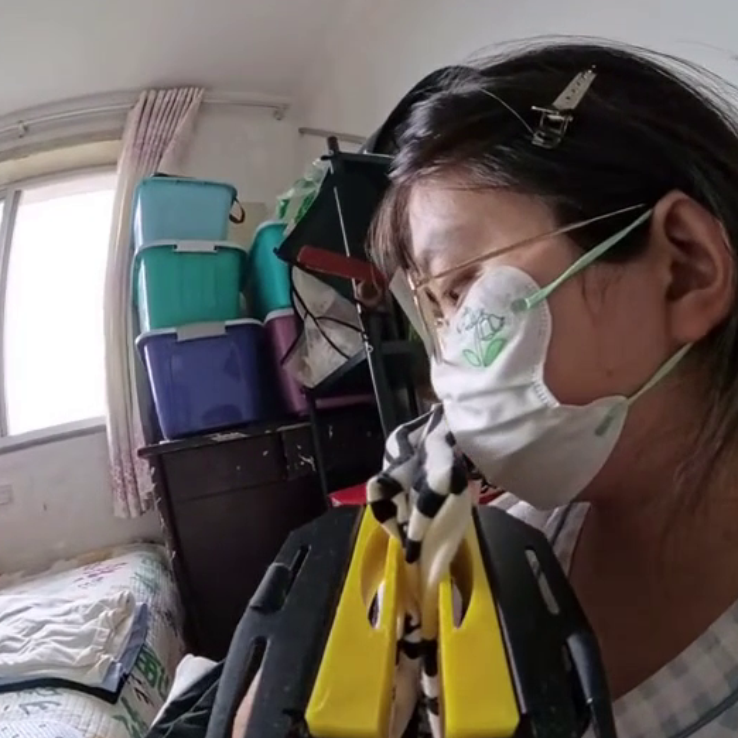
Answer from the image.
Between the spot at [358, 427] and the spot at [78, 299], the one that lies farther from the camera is the spot at [78, 299].
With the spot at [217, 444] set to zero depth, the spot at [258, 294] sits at 0.3 m.
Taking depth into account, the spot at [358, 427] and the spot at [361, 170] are 1.3 m apart.
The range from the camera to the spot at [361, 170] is 1.3 m.
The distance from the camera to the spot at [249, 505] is 1.9 m.
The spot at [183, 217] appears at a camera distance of 2.1 m.
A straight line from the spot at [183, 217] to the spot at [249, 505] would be 1.6 m long.
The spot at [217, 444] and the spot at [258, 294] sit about 0.8 m from each other.
